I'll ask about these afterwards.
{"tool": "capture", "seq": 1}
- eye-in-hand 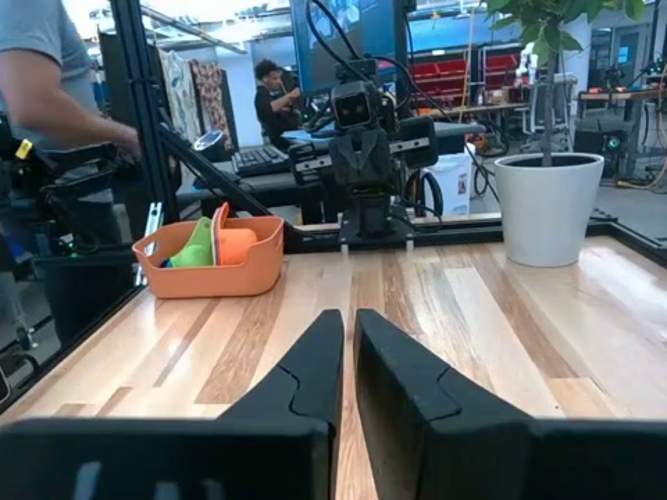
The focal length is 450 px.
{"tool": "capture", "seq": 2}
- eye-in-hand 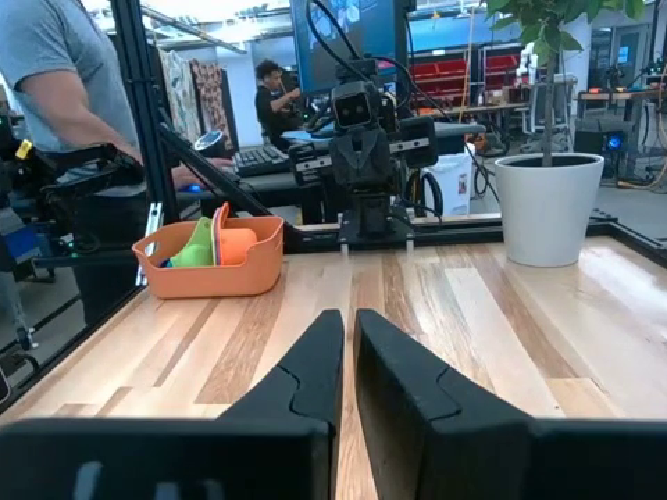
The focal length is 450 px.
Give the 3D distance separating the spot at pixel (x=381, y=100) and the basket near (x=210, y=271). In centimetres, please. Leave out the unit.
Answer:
32.9
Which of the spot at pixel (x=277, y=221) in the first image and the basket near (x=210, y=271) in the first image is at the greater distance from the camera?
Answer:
spot at pixel (x=277, y=221) in the first image
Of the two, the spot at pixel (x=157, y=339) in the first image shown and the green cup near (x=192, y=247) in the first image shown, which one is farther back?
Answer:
green cup near (x=192, y=247) in the first image shown
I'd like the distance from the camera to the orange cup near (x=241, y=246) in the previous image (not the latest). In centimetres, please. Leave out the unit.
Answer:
63.2
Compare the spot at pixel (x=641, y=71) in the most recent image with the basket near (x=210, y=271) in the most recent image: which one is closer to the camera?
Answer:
basket near (x=210, y=271) in the most recent image
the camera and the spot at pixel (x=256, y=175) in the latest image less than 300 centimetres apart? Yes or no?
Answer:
Yes
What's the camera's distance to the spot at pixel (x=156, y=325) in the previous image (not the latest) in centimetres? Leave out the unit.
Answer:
55.5
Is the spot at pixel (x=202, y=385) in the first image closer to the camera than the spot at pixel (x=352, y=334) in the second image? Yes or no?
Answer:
No
